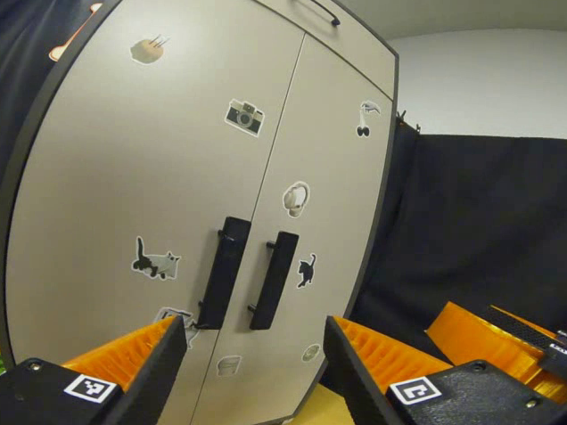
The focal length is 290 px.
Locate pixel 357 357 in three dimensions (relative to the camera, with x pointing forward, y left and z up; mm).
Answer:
(104, -33, -70)

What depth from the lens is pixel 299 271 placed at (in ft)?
1.26

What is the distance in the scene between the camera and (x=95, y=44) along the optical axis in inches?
7.45

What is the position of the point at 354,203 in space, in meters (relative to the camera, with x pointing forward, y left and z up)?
(0.441, -0.112, 0.015)

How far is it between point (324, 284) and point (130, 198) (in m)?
0.31

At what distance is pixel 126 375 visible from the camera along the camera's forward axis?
0.269 feet

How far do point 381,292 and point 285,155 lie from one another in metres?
0.76

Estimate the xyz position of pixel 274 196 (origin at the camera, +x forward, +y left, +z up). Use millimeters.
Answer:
(347, 11, 22)

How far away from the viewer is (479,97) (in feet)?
5.69

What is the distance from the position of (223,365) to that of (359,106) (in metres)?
0.50

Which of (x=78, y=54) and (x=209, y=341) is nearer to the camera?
(x=78, y=54)

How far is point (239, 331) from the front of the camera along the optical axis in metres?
0.34

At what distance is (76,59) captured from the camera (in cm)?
18.0

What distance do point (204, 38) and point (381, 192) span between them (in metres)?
0.39

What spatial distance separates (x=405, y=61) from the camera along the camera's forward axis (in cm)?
213.7

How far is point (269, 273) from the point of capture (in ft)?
1.07

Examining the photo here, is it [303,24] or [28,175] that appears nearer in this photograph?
[28,175]

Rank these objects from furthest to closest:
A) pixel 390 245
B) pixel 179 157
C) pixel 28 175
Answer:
pixel 390 245 → pixel 179 157 → pixel 28 175

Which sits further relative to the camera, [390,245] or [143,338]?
[390,245]

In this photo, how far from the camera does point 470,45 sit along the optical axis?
1.75m

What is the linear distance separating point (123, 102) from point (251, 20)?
0.735ft

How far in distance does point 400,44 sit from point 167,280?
3.03 metres

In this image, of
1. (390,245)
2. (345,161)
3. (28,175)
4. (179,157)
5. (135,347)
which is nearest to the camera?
(135,347)
